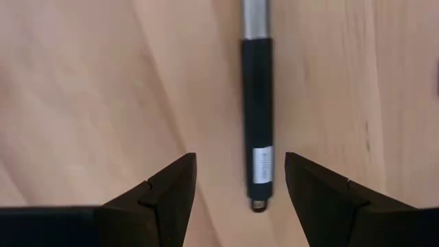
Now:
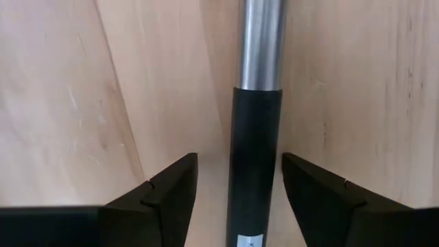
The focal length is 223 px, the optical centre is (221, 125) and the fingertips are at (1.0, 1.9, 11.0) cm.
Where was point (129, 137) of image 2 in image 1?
[163, 97]
